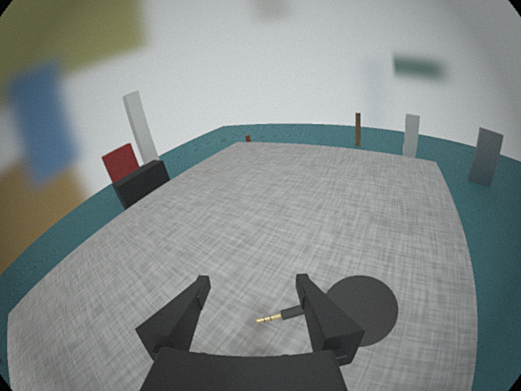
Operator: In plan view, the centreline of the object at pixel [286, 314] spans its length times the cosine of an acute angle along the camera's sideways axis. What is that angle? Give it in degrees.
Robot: 11°
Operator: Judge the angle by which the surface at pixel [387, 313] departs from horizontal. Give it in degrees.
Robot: 0°
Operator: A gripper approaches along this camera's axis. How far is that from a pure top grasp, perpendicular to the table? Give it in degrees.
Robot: 59°
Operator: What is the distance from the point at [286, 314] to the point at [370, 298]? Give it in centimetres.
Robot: 10 cm
